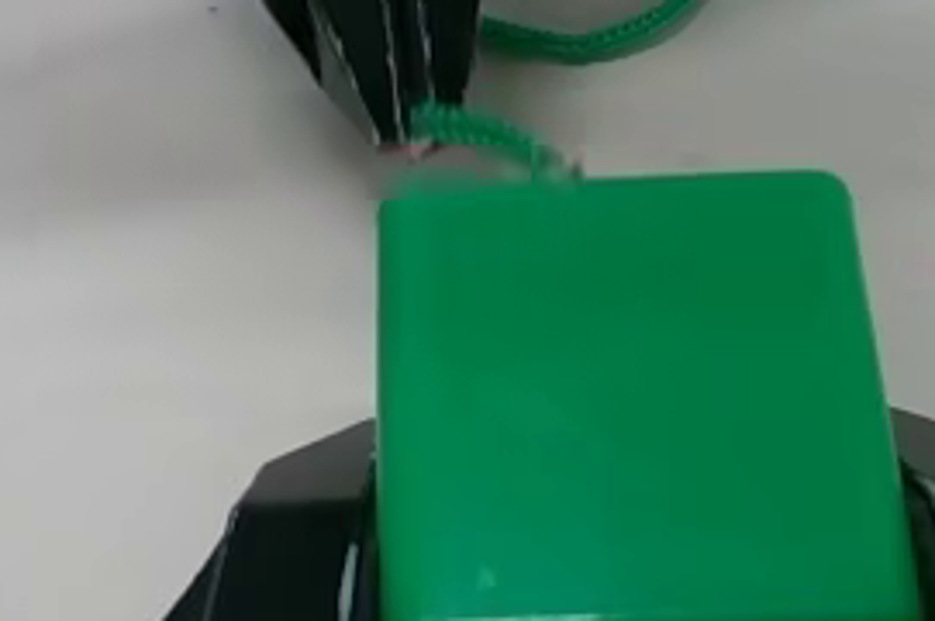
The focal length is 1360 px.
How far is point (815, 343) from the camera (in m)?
0.074
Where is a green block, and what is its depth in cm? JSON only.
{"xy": [633, 415], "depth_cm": 7.2}
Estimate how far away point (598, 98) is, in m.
0.124
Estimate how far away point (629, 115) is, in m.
0.122
